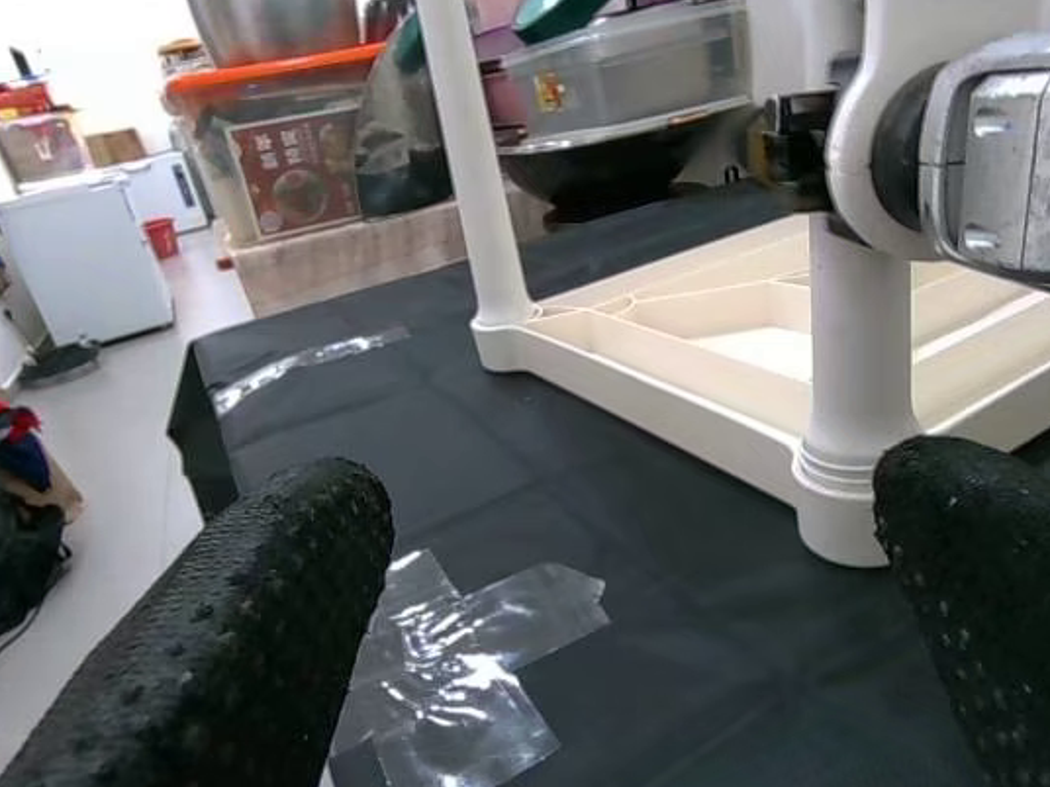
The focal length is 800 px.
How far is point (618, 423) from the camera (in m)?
0.457
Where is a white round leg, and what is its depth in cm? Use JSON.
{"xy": [862, 304], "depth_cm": 27.1}
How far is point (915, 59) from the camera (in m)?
0.213
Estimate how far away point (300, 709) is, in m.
0.072
